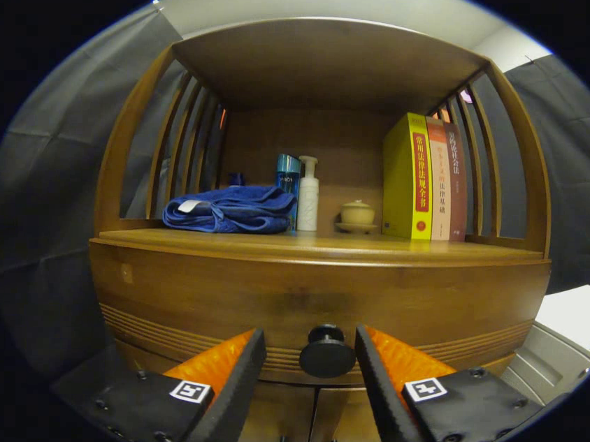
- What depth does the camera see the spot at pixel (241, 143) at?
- Roughly 596 mm.
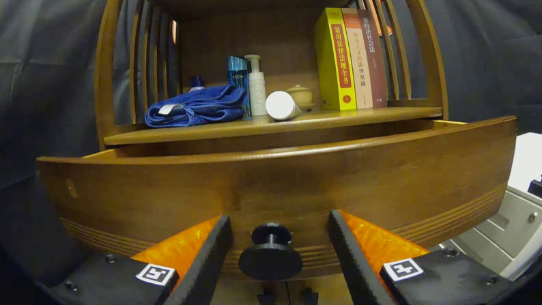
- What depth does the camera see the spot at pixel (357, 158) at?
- Roughly 148 mm.
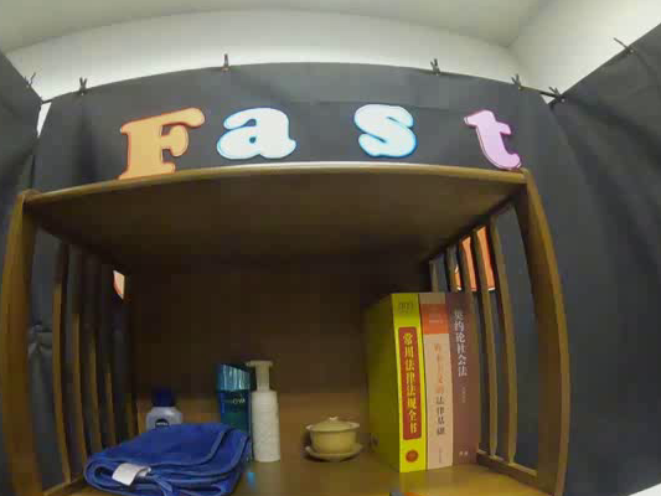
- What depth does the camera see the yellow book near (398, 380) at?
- Roughly 527 mm.
